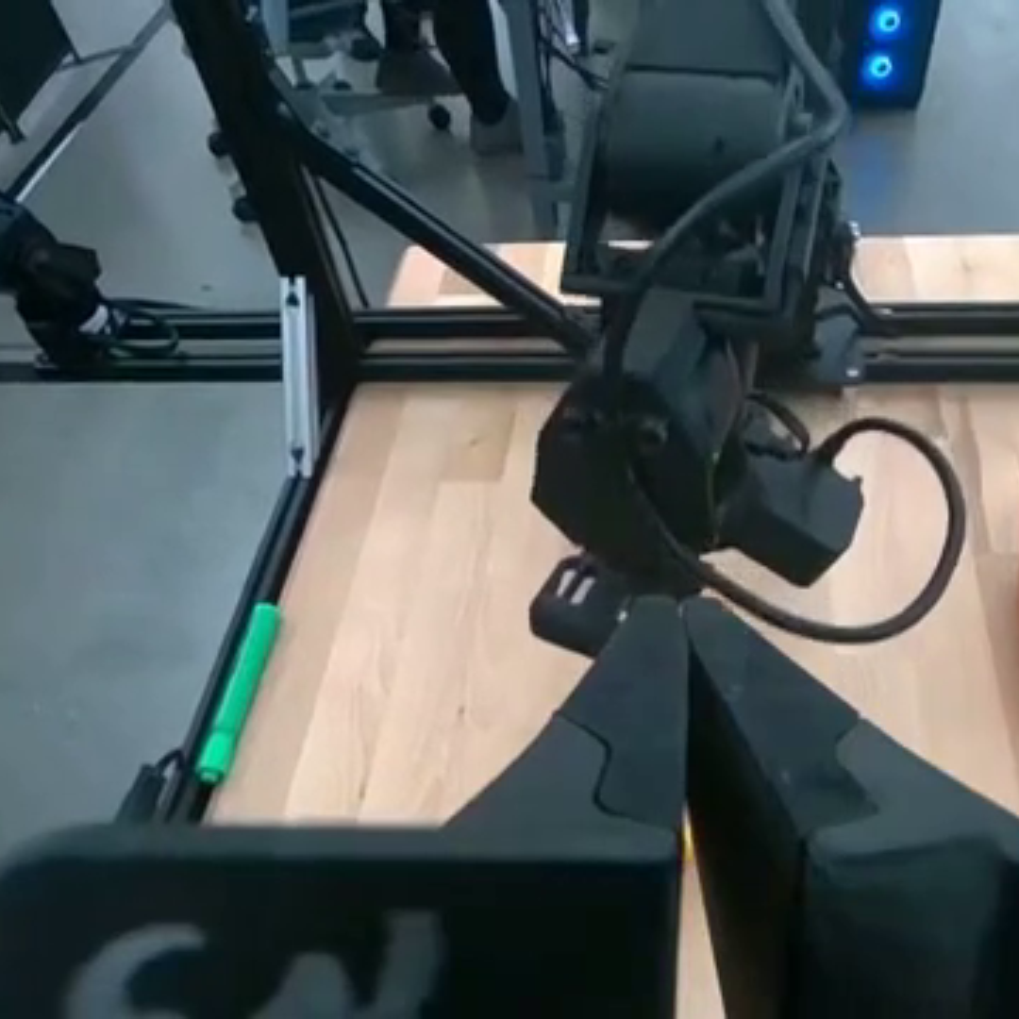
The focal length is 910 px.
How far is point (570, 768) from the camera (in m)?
0.065
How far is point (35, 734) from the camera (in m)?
1.497
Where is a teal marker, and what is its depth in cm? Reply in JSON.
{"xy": [261, 626], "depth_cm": 60.1}
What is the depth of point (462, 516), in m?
0.664
